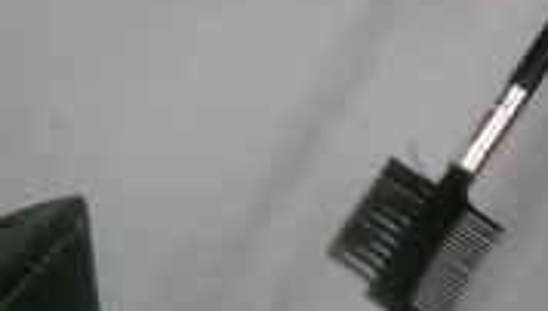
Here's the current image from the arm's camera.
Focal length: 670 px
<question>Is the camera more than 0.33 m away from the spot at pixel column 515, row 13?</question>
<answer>No.</answer>
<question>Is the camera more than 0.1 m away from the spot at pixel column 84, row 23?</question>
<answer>Yes.</answer>
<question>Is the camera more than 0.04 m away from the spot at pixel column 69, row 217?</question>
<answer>Yes.</answer>
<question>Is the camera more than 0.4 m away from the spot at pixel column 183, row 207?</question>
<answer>No.</answer>
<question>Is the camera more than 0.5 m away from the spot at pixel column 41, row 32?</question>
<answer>No.</answer>
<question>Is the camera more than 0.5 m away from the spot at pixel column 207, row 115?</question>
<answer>No.</answer>
